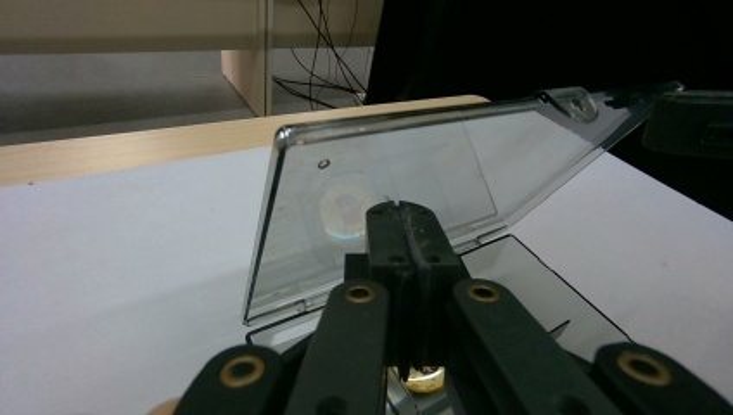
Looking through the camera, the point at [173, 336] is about 0.206m away.
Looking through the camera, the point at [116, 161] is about 0.346m away.
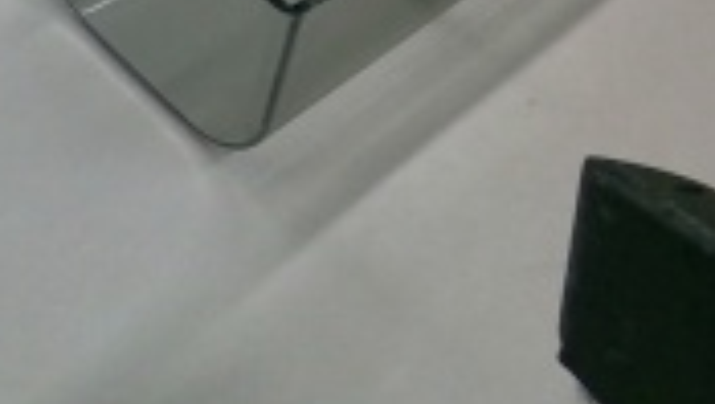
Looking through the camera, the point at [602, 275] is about 0.095m away.
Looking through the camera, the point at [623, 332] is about 0.093m away.
